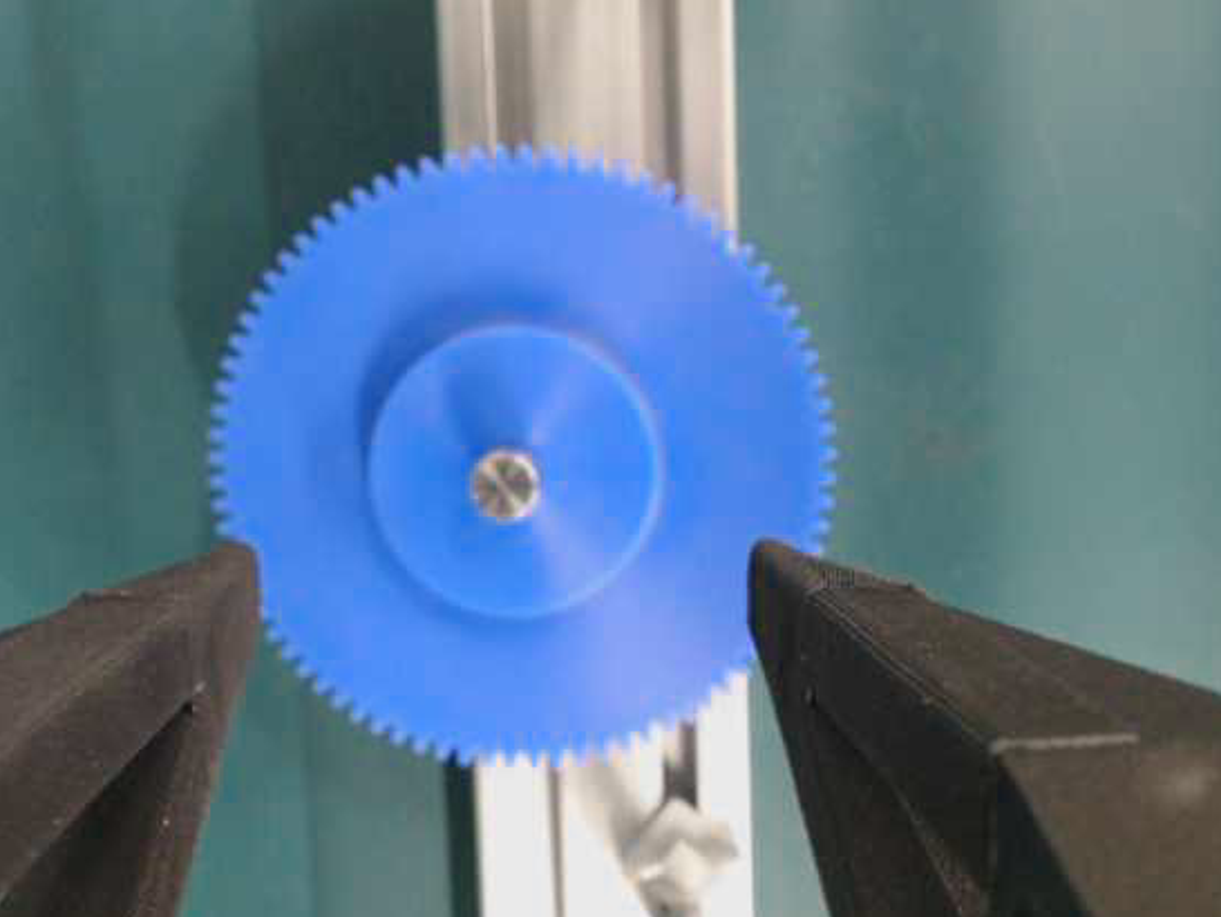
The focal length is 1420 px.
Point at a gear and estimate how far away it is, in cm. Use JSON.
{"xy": [303, 475], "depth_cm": 27.9}
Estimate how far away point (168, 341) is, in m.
0.332
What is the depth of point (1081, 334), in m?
0.320
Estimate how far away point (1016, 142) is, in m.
0.316
